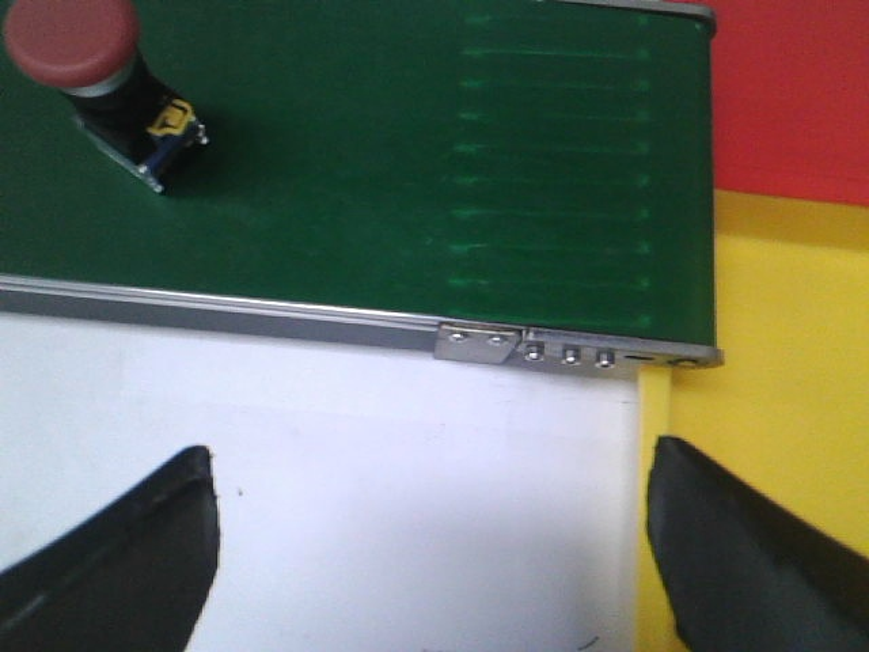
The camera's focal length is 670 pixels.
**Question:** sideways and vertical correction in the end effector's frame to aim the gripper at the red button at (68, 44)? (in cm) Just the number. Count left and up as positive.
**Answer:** (10.5, 7.4)

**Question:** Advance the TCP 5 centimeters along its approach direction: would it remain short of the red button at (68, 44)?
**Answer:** Yes

